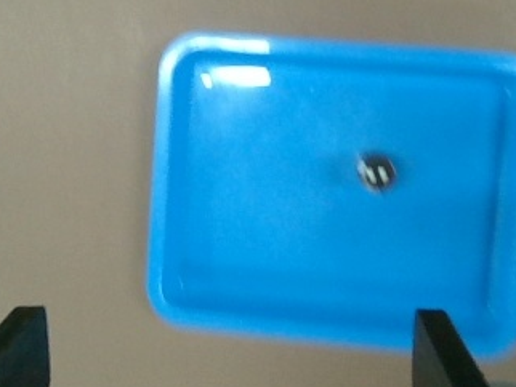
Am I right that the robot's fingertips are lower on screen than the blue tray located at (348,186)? yes
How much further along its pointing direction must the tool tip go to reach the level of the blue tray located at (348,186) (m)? 0.402 m
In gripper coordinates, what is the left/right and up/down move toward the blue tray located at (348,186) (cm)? right 8.2 cm; down 4.4 cm
